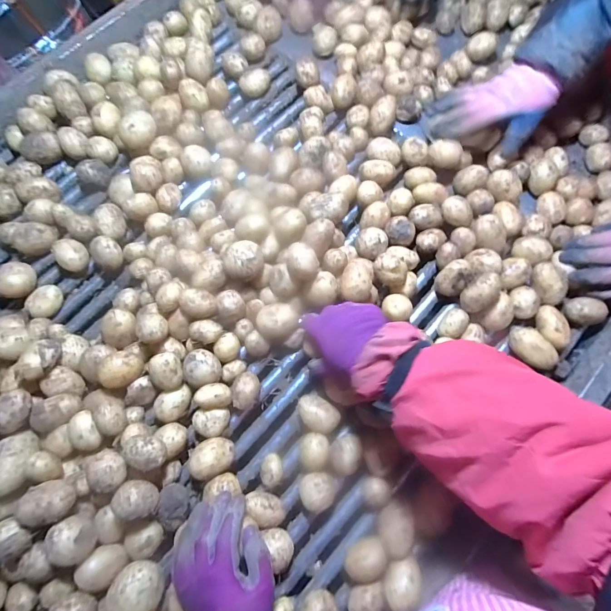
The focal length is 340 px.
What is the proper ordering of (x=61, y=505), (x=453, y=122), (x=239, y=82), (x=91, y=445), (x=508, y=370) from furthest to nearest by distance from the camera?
(x=239, y=82), (x=453, y=122), (x=91, y=445), (x=61, y=505), (x=508, y=370)

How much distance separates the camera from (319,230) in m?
0.470

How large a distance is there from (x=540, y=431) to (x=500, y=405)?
0.093 feet

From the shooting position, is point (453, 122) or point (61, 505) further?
point (453, 122)

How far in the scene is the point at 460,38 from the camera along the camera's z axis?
68.1 centimetres

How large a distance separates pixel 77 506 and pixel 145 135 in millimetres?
536

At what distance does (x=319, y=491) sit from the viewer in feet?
1.374

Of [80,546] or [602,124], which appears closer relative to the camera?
[80,546]

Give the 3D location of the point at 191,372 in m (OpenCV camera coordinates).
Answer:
(-0.151, 0.089, 0.457)

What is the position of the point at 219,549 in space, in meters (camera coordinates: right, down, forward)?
(-0.090, 0.255, 0.362)

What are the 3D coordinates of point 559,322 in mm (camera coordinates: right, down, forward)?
(350, 24, 476)

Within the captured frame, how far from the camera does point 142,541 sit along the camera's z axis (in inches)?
16.31

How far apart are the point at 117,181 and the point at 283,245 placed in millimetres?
301

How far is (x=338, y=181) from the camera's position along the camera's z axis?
21.30 inches

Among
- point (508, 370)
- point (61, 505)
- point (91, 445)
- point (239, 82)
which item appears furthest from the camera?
point (239, 82)

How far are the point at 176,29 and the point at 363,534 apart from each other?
924mm

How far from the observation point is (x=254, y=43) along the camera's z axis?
635 millimetres

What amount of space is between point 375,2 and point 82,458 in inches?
36.20

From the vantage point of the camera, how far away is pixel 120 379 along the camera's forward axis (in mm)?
441

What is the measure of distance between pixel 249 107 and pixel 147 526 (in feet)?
2.219

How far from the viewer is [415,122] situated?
1.957ft

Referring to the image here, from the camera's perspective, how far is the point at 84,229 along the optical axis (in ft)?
1.777
